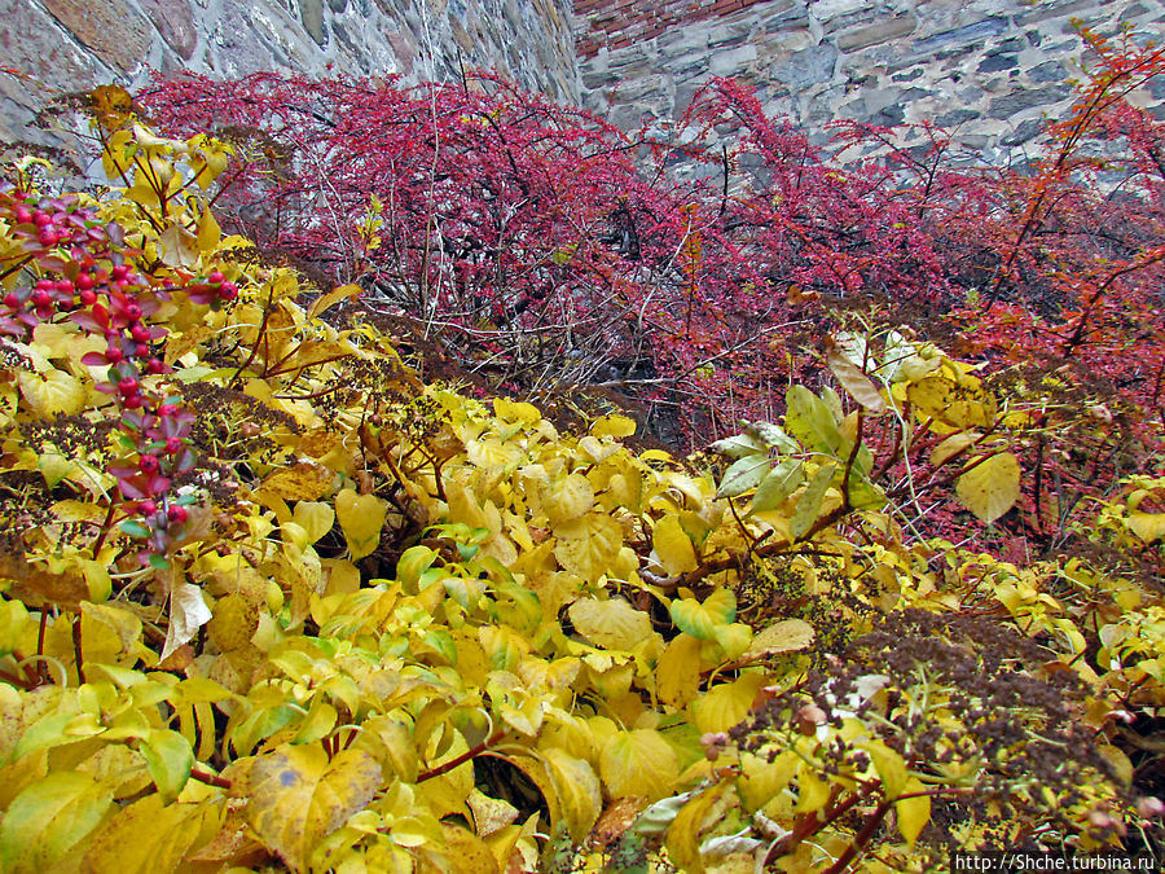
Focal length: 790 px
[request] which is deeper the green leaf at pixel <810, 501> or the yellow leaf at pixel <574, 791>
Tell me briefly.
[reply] Looks like the green leaf.
